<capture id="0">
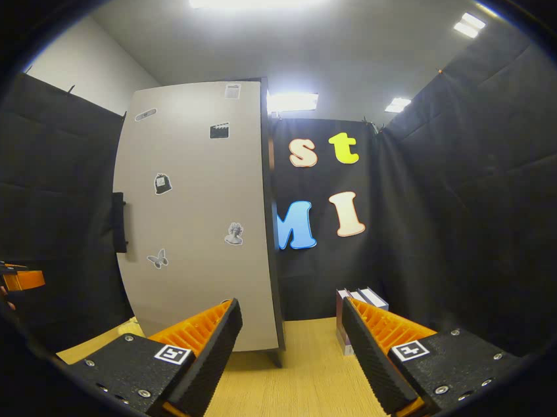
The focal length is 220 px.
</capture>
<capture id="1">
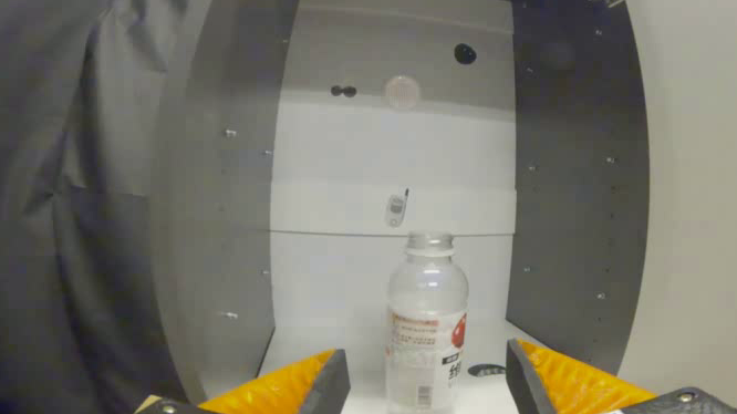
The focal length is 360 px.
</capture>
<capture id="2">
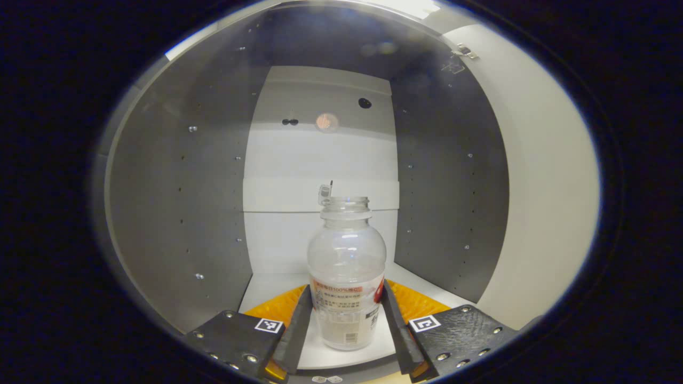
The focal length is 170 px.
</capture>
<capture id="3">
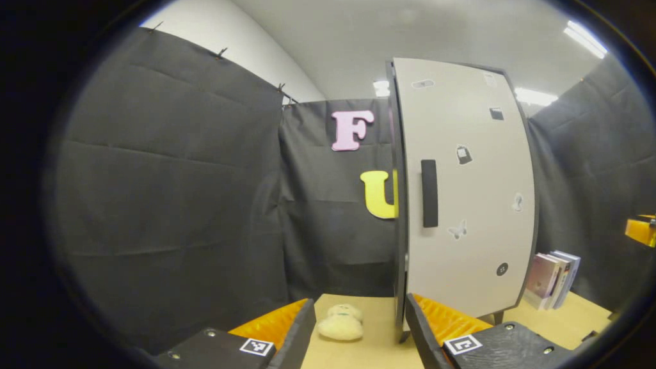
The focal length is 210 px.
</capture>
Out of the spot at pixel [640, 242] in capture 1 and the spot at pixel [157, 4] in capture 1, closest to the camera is the spot at pixel [640, 242] in capture 1.
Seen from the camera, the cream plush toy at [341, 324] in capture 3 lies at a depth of fifty-one centimetres.
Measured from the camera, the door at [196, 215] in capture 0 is sixteen centimetres away.
